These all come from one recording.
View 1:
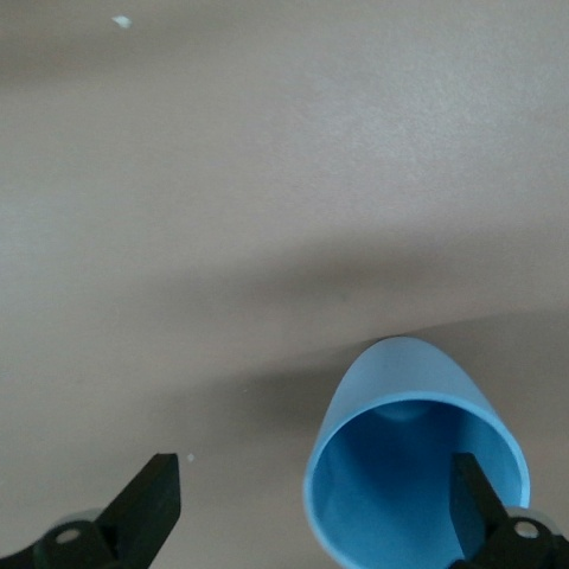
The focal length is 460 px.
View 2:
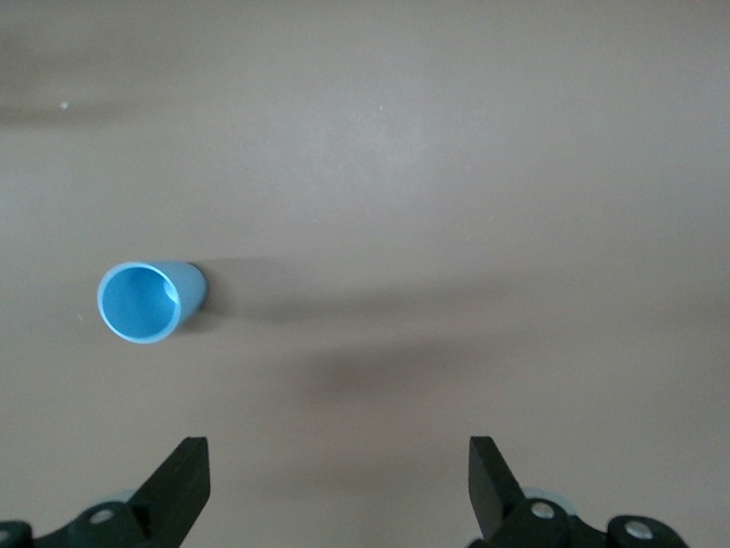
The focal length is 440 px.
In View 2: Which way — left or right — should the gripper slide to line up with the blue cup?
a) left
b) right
a

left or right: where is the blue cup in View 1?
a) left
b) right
b

